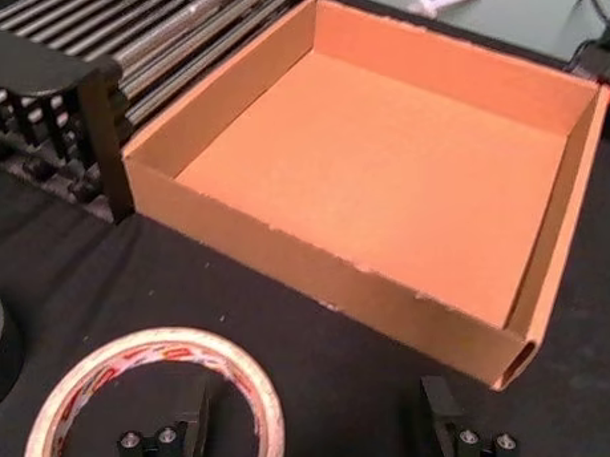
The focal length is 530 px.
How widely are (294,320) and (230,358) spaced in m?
0.035

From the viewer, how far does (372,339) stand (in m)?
0.233

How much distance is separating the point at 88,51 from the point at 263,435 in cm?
29.4

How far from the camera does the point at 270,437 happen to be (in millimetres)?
194

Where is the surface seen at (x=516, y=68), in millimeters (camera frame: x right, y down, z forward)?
(131, -99, 327)

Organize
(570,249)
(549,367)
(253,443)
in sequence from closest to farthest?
(253,443)
(549,367)
(570,249)

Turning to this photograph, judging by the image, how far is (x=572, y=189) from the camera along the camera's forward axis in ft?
0.822

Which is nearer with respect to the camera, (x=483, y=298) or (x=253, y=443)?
(x=253, y=443)

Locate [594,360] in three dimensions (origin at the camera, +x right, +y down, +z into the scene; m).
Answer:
(0.129, 0.059, 0.233)

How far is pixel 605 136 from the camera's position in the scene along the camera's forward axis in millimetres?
341

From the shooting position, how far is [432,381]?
17.7cm

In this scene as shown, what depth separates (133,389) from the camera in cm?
21.0

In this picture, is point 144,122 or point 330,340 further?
point 144,122

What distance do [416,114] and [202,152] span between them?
0.465 feet

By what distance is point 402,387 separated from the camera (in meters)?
0.218

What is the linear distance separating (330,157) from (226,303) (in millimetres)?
116

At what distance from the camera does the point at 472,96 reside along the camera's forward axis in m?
0.353

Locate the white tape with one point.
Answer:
(153, 420)
